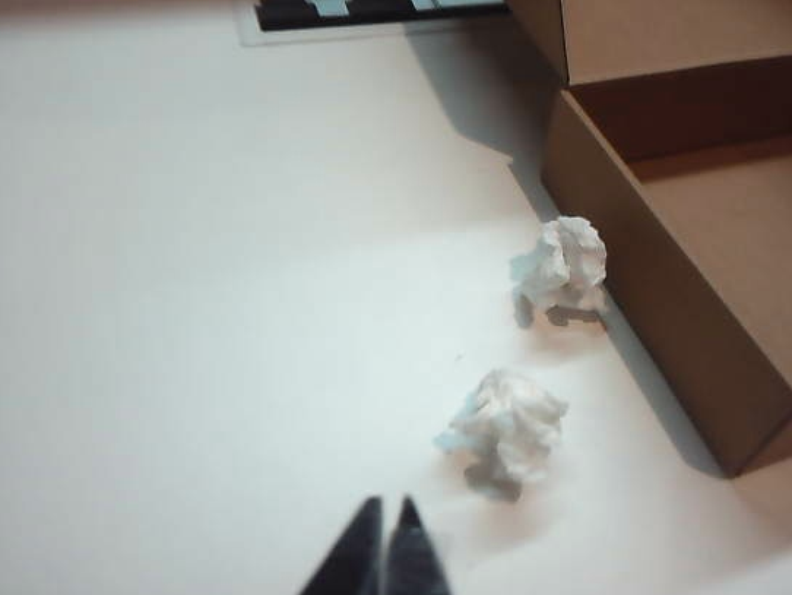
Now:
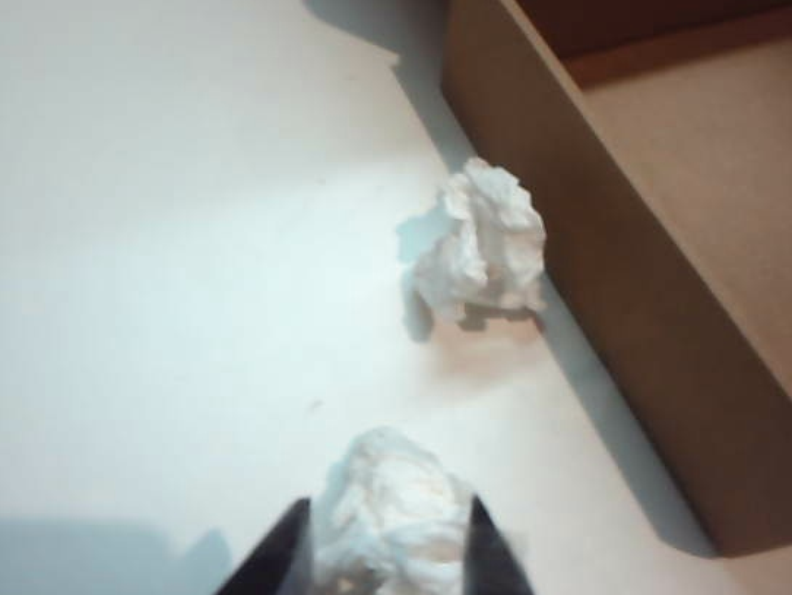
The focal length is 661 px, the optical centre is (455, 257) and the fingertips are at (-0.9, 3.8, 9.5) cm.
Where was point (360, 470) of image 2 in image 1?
[490, 382]
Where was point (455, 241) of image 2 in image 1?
[549, 259]
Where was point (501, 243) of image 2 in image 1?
[579, 258]
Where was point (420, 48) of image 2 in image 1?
[527, 154]
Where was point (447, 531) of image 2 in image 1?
[543, 405]
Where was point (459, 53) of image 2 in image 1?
[554, 156]
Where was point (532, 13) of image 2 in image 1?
[605, 132]
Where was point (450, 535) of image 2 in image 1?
[548, 407]
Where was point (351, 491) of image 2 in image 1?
[485, 390]
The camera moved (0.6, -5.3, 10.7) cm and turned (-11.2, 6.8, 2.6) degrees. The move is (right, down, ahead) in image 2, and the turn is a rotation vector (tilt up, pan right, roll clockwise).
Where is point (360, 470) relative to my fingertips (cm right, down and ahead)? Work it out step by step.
Match in image 1: (490, 382)
Lens distortion: small
Without the rotation = (490, 382) rotated by (11.2, -6.8, -2.6) degrees = (414, 251)
Disparity in y = 251 - 470 = -219 px
Pixels from centre = 251 - 257 = -6 px
Depth = (focal length * move down - pixels from centre * move ahead) / disparity = (661 * (-5.3) - (-6) * 10.7) / (-219) = (-3503.3 - (-64.2)) / (-219) = -3439.1 / (-219) = 15.7 cm
Right of the camera = (x - centre x) * depth / focal length = (360 - 455) * 15.7 / 661 = -2.3 cm
Down from the camera = (y - centre y) * depth / focal length = (470 - 257) * 15.7 / 661 = 5.1 cm
Offset = (right, down, depth) - fingertips = (-2.3, 5.1, 15.7) - (-0.9, 3.8, 9.5) = (-1.4, 1.3, 6.2) cm
Between the fingers? no
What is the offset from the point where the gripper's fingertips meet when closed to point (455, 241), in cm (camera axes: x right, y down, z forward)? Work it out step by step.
Match in image 1: (549, 259)
Lens distortion: small
Without the rotation = (549, 259) rotated by (11.2, -6.8, -2.6) degrees = (468, 126)
Disparity in y = 126 - 241 = -115 px
Pixels from centre = 126 - 257 = -131 px
Depth = (focal length * move down - pixels from centre * move ahead) / disparity = (661 * (-5.3) - (-131) * 10.7) / (-115) = (-3503.3 - (-1401.7)) / (-115) = -2101.6 / (-115) = 18.3 cm
Right of the camera = (x - centre x) * depth / focal length = (455 - 455) * 18.3 / 661 = 0.0 cm
Down from the camera = (y - centre y) * depth / focal length = (241 - 257) * 18.3 / 661 = -0.4 cm
Offset = (right, down, depth) - fingertips = (0.0, -0.4, 18.3) - (-0.9, 3.8, 9.5) = (0.9, -4.2, 8.8) cm
Between the fingers? no
